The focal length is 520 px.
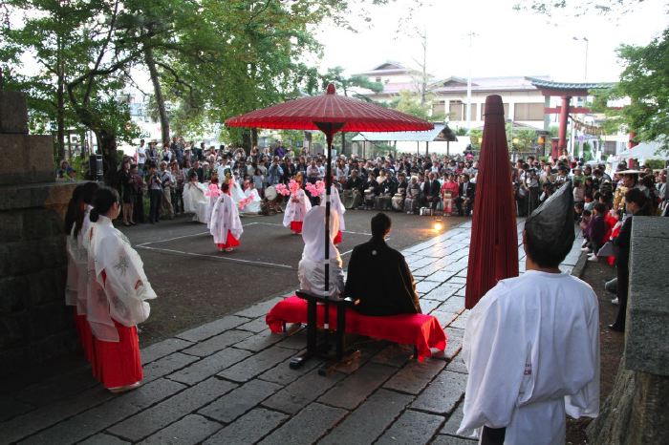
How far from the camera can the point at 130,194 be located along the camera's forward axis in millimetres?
14133

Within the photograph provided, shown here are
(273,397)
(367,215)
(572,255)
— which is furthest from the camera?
(367,215)

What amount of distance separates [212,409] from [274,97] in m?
14.7

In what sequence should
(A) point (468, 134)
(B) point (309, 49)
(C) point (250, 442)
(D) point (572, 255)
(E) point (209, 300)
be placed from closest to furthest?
1. (C) point (250, 442)
2. (E) point (209, 300)
3. (D) point (572, 255)
4. (B) point (309, 49)
5. (A) point (468, 134)

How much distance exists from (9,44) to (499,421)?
12.0 meters

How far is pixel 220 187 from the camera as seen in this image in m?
11.8

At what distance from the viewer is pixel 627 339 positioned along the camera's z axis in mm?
1609

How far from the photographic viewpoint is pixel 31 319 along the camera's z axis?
4.86m

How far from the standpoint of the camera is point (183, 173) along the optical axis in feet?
53.5

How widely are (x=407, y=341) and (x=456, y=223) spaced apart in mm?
10746

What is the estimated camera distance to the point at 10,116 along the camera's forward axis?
189 inches

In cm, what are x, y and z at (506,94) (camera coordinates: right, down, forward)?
(1327, -994, 4031)

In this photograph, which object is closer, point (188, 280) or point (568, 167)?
point (188, 280)

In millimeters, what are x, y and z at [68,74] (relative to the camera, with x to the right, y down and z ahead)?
(-6226, -3454, 12195)

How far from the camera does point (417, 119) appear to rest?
5266 millimetres

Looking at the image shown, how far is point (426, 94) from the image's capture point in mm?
36281

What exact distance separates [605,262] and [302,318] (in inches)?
274

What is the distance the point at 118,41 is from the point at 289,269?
7.45 meters

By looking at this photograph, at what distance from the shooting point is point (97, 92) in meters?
13.0

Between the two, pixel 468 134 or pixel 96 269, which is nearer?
pixel 96 269

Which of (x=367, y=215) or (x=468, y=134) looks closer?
(x=367, y=215)

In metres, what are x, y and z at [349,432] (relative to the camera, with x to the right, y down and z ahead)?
(0.11, 1.53, 3.80)

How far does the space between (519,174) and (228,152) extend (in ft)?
38.7
